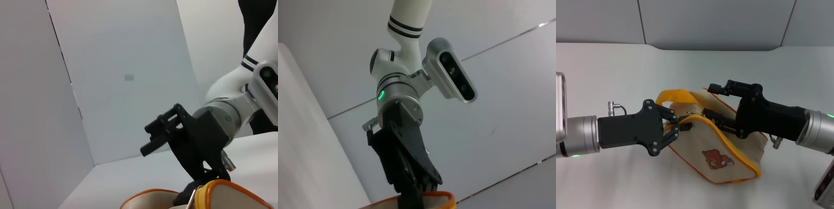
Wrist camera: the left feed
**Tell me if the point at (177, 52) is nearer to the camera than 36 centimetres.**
No

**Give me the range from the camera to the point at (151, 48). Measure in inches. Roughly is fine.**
34

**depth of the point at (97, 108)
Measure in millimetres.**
926

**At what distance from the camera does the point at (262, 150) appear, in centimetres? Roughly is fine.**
69

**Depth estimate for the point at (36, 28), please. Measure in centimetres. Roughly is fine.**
80

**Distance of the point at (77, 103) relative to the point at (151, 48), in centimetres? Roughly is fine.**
32

